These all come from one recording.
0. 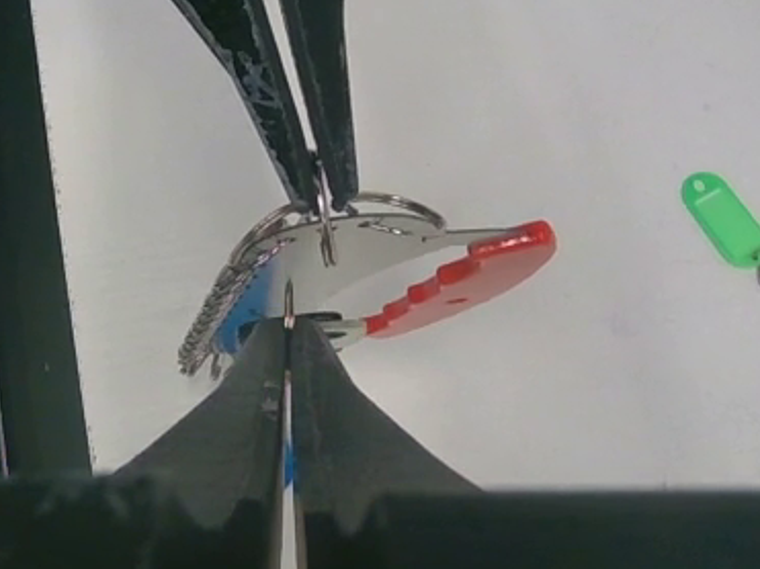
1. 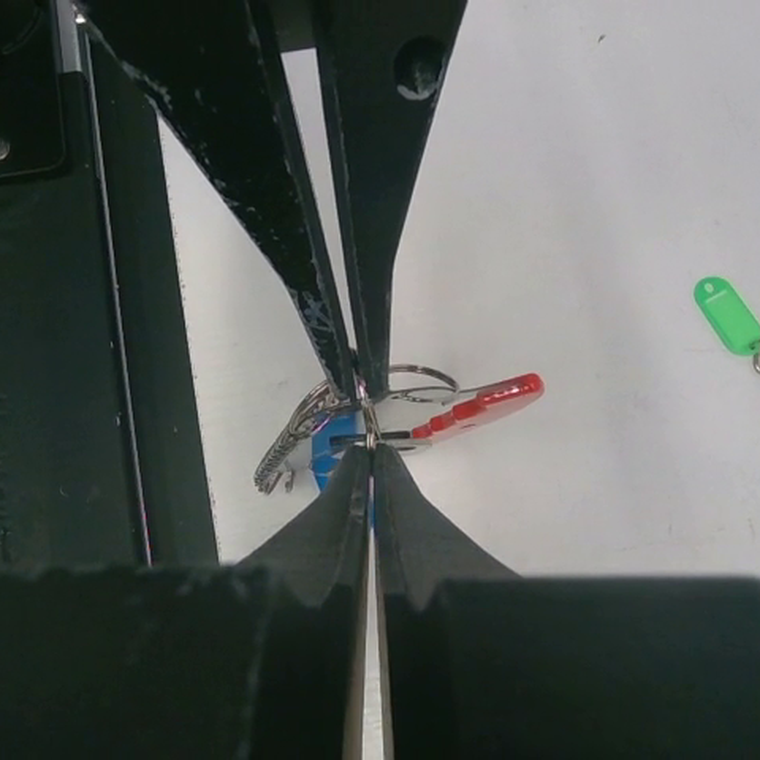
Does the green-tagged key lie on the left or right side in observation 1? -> right
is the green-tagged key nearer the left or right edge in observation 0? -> right
